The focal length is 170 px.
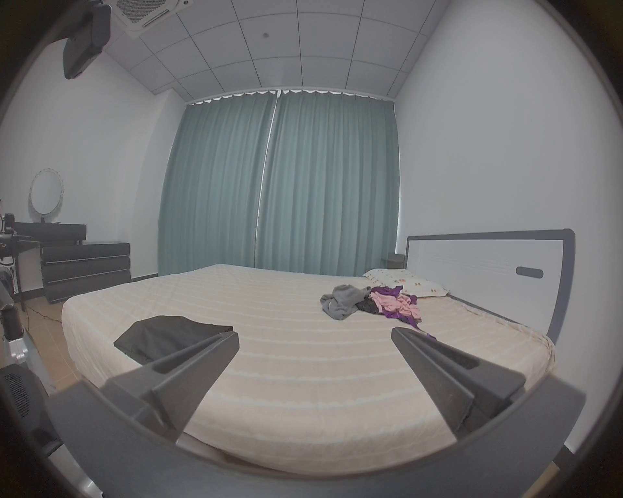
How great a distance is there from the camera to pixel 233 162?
6.271 ft

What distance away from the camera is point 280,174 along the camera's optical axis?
190.7 centimetres

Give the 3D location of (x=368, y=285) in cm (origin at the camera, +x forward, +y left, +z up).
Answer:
(128.2, -45.1, -28.5)

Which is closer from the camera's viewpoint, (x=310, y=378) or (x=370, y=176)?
(x=310, y=378)

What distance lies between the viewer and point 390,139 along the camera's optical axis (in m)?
1.855

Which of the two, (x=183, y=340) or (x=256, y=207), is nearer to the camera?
(x=183, y=340)

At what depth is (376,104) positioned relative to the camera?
1838 mm

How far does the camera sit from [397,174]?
1.876 meters

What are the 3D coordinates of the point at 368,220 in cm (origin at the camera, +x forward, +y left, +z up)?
(193.2, -68.5, 34.1)

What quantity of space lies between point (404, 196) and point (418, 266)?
2.821 ft

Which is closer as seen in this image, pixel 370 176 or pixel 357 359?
pixel 357 359

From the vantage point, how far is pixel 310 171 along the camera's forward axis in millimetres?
1901

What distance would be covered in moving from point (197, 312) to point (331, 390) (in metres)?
0.560

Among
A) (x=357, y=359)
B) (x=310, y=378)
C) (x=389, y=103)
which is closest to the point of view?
(x=310, y=378)

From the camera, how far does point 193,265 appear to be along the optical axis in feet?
6.479

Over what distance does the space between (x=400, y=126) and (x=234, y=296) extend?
2.595m

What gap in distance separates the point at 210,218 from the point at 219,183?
456 mm

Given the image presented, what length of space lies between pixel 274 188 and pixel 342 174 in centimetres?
83.4

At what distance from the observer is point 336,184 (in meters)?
1.899

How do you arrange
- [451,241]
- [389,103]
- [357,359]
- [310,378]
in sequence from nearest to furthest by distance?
1. [310,378]
2. [357,359]
3. [451,241]
4. [389,103]

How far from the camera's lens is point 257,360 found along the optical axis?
0.374m

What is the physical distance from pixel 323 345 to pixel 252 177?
2.009 metres

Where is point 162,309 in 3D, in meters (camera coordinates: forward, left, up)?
(0.506, 0.591, -0.237)
